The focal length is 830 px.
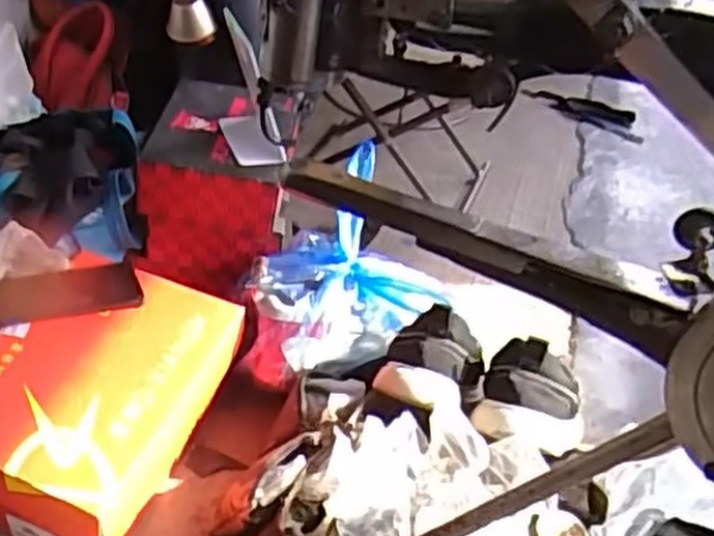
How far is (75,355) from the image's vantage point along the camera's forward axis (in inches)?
31.27

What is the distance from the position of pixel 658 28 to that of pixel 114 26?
842mm

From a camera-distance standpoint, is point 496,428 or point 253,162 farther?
point 253,162

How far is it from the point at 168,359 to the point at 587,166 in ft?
2.621

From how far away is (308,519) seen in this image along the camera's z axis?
74.2cm

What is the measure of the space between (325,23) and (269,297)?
45.1 cm

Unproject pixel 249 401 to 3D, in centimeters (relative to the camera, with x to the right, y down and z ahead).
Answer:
(-11.8, 14.4, 89.0)

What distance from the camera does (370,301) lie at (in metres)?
0.917

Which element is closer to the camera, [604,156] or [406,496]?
[406,496]

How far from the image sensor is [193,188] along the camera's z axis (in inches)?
34.95

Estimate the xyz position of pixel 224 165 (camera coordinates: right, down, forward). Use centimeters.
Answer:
(-14.4, -11.0, 88.3)

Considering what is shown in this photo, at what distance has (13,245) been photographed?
0.789 m

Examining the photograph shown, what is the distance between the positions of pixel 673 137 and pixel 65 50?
91.5 centimetres

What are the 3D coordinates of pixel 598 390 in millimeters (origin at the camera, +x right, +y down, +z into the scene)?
(265, 140, 1036)

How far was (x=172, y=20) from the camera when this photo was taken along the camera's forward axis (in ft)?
3.429

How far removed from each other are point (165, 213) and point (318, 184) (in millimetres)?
404

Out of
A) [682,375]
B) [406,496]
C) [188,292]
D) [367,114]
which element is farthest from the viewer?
[367,114]

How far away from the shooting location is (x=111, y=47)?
1.100m

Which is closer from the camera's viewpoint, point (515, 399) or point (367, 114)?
point (515, 399)

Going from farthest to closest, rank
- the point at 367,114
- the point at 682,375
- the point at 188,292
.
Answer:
the point at 367,114 → the point at 188,292 → the point at 682,375

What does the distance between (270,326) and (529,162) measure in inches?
22.77

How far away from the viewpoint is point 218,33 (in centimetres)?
100.6

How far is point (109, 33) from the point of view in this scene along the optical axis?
1094 mm
